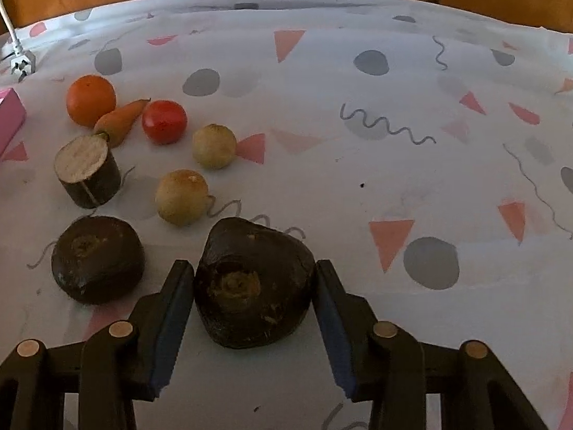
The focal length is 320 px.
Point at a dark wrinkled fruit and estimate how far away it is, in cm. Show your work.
Position in the image: (254, 275)
Edge pixels: (197, 270), (308, 308)
Size in the image = √((308 - 197)² + (308 - 270)²) = 117 px
Physical size ≈ 4.0 cm
Depth = focal length · physical size / size in the image = 320 · 4.0 / 117 = 10.9 cm
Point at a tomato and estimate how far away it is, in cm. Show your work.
Position in the image: (164, 117)
Edge pixels: (164, 100), (164, 144)
Size in the image = 144 - 100 = 44 px
Physical size ≈ 2.8 cm
Depth = focal length · physical size / size in the image = 320 · 2.8 / 44 = 20.4 cm
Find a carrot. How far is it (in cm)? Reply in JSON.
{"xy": [115, 125], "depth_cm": 19.7}
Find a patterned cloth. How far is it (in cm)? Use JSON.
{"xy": [463, 162], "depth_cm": 17.1}
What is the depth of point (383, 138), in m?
0.19
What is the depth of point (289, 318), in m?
0.10
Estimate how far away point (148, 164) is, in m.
0.19
